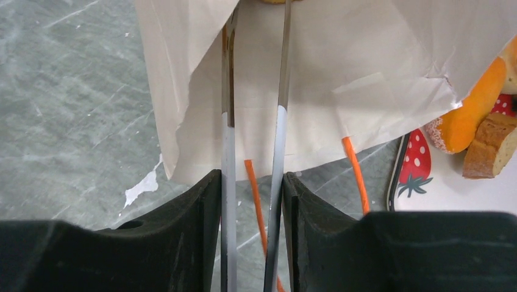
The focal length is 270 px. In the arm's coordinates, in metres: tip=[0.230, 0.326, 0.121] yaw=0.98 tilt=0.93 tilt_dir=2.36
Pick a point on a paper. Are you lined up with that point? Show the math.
Paper: pixel (401, 36)
Where the gripper would land, going straight down: (229, 167)
Offset right in the image: about 0.097 m
Offset up in the image: about 0.089 m
Image right, in the arm's axes = (cos(yaw), sin(yaw)) = (cos(0.98), sin(0.98)) = (0.557, 0.830)
Image up, in the arm's axes = (-sin(yaw), cos(yaw)) = (-0.830, 0.557)
Move = offset right * image right + offset up * image up = 0.097 * (0.557, 0.830) + 0.089 * (-0.830, 0.557) = (-0.020, 0.130) m
Goal = tip + move = (0.230, 0.326) + (-0.020, 0.130) = (0.210, 0.456) m
Length of the move = sqrt((-0.020)^2 + 0.130^2) = 0.132 m
Lined up (within 0.02 m)? 0.132 >= 0.02, so no
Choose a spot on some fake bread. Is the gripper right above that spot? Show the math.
Fake bread: pixel (492, 147)
Where the gripper would land, going straight down: (229, 167)
Offset right in the image: about 0.257 m
Offset up in the image: about 0.019 m
Image right, in the arm's axes = (cos(yaw), sin(yaw)) = (cos(0.98), sin(0.98)) = (0.557, 0.830)
Image up, in the arm's axes = (-sin(yaw), cos(yaw)) = (-0.830, 0.557)
Move = offset right * image right + offset up * image up = 0.257 * (0.557, 0.830) + 0.019 * (-0.830, 0.557) = (0.127, 0.224) m
Goal = tip + move = (0.230, 0.326) + (0.127, 0.224) = (0.357, 0.550) m
Length of the move = sqrt(0.127^2 + 0.224^2) = 0.257 m
Lined up (within 0.02 m)? 0.257 >= 0.02, so no
